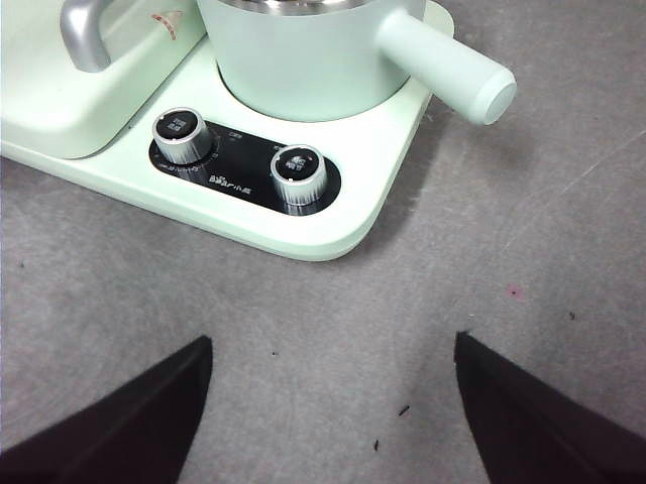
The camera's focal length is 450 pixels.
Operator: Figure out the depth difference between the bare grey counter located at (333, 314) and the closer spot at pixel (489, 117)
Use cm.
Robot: 5.7 cm
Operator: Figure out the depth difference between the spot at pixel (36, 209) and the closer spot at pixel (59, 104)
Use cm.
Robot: 6.7 cm
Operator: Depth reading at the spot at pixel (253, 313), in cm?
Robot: 30.6 cm
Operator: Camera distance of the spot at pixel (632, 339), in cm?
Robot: 28.5 cm
